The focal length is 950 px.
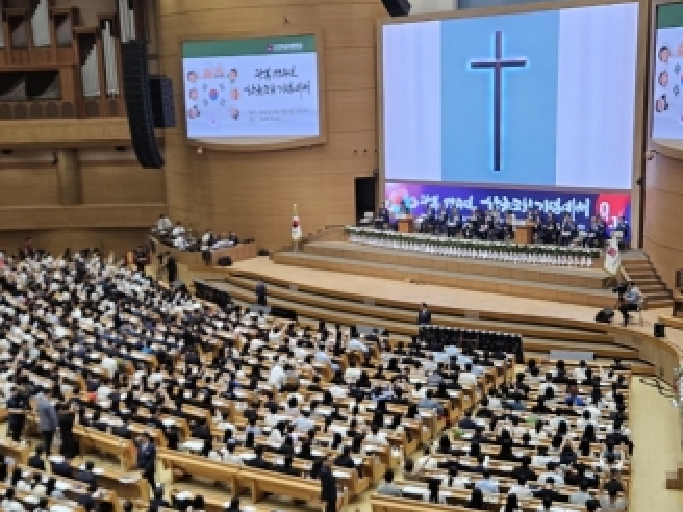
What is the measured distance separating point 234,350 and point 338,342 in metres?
2.14

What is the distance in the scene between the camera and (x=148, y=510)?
11.4 m

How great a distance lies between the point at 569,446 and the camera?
1256 centimetres

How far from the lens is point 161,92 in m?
23.5

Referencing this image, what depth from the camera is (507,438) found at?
13147mm

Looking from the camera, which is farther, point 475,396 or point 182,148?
point 182,148

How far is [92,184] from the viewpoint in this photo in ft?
112

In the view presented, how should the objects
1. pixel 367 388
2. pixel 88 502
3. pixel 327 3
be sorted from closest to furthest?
pixel 88 502 → pixel 367 388 → pixel 327 3

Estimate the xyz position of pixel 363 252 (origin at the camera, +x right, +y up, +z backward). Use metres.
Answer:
(0.59, 0.07, -25.74)

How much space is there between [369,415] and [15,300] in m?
12.4

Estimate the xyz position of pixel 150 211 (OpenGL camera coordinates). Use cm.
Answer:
(-676, 158, -3353)

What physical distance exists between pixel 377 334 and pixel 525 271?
4683mm

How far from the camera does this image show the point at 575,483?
11.8m

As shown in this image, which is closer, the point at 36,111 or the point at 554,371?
the point at 554,371

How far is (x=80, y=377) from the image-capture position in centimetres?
1719

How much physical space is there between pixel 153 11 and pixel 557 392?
73.5 ft

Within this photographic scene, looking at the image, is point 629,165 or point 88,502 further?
point 629,165

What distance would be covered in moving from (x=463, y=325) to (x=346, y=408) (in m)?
6.19

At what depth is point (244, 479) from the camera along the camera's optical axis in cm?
1289

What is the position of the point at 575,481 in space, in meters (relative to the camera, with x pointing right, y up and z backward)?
(2.91, -2.81, -11.76)

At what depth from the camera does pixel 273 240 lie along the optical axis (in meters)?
29.1

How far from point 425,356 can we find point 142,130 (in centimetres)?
924

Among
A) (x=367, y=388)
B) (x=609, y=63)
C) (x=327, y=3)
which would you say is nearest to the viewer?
(x=367, y=388)
